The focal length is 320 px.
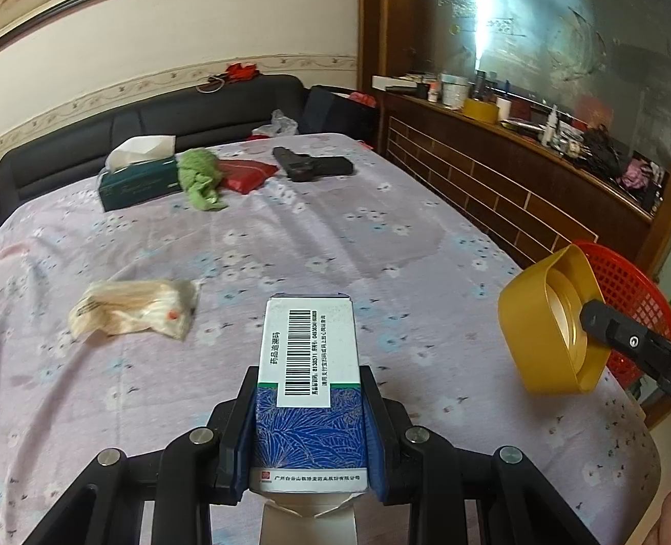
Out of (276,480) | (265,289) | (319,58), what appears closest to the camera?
(276,480)

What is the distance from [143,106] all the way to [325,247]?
1.460 meters

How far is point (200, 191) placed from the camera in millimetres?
416

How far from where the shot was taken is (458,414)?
196mm

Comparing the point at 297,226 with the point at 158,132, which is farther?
the point at 158,132

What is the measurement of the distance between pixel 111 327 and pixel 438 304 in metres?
0.301

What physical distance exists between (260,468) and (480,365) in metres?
0.209

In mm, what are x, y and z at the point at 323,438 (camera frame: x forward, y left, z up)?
(83, 3, -49)

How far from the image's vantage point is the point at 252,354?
230mm

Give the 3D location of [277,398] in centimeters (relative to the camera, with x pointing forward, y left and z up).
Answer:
(9.2, 1.8, -4.0)

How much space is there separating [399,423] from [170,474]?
64 mm

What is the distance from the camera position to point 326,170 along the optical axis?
0.513 meters

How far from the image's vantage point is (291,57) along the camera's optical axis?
1442 mm

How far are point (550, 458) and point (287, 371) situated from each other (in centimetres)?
21.3

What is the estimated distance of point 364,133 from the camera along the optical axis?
1360 mm

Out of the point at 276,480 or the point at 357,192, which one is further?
the point at 357,192

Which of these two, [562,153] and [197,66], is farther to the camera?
[197,66]

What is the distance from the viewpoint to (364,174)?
1.711 feet

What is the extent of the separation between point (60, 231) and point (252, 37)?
4.994 ft

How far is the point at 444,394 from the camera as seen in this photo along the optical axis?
21.0cm

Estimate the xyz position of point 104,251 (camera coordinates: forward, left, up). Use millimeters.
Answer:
(331, 299, 33)

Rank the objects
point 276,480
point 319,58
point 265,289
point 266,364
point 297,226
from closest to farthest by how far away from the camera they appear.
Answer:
point 276,480 → point 266,364 → point 265,289 → point 297,226 → point 319,58

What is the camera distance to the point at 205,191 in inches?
16.72
